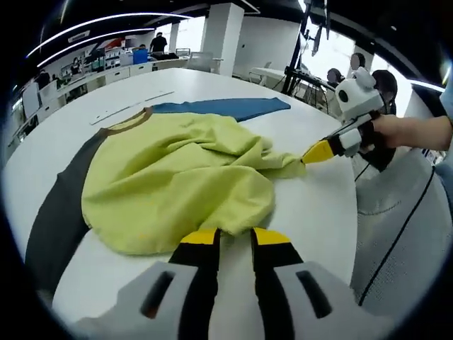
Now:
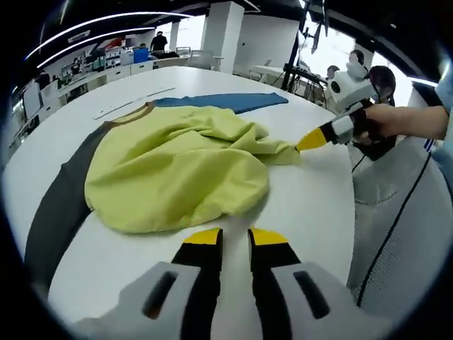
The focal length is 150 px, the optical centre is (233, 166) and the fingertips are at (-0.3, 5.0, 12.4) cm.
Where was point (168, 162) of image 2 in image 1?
[168, 180]
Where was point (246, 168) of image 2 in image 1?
[250, 185]
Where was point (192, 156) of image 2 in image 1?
[193, 174]
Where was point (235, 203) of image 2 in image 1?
[238, 221]
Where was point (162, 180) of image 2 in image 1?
[162, 200]
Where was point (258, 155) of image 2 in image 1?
[263, 170]
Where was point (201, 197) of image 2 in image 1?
[203, 215]
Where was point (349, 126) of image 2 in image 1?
[357, 139]
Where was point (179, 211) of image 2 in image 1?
[181, 231]
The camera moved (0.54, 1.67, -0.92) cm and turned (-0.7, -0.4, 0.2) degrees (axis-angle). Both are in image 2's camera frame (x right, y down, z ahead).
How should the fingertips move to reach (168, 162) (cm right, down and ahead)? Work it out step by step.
Same point in image 1: (168, 180)
Lens distortion: small
Without the rotation = (168, 180) rotated by (0.7, 0.4, -0.2) degrees = (169, 178)
Parallax in y = 178 - 162 = 16 px
Pixels from centre = 178 - 166 = 12 px
Depth = (focal length * move down - pixels from centre * move ahead) / parallax = (150 * 1.67 - 12 * (-0.92)) / 16 = (250.5 - (-11.04)) / 16 = 261.54 / 16 = 16.3 cm
Right of the camera: about -7.6 cm
Down from the camera: about -0.4 cm
From the fingertips = (right, down, depth) - fingertips = (-7.6, -0.4, 16.3) - (-0.3, 5.0, 12.4) = (-7.3, -5.4, 3.9) cm
Would the fingertips close on that exact spot? no
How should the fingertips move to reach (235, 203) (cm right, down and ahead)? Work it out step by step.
Same point in image 1: (238, 221)
Lens distortion: too large to triangulate
Depth by eye: about 14.4 cm
Right of the camera = (x - centre x) * depth / focal length = (235 - 233) * 14.4 / 150 = 0.2 cm
Down from the camera = (y - centre y) * depth / focal length = (203 - 166) * 14.4 / 150 = 3.6 cm
From the fingertips = (right, down, depth) - fingertips = (0.2, 3.6, 14.4) - (-0.3, 5.0, 12.4) = (0.5, -1.4, 2.0) cm
Would the fingertips close on that exact spot? no
